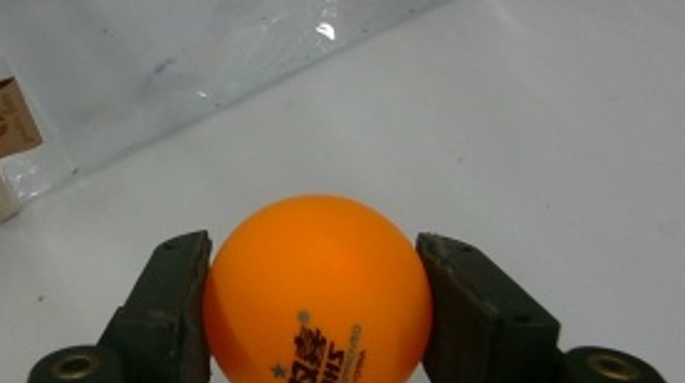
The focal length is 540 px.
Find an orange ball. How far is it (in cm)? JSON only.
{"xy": [317, 302], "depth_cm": 6.6}
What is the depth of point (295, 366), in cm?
6.7
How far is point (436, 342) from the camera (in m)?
0.085
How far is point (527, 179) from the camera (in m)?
0.211
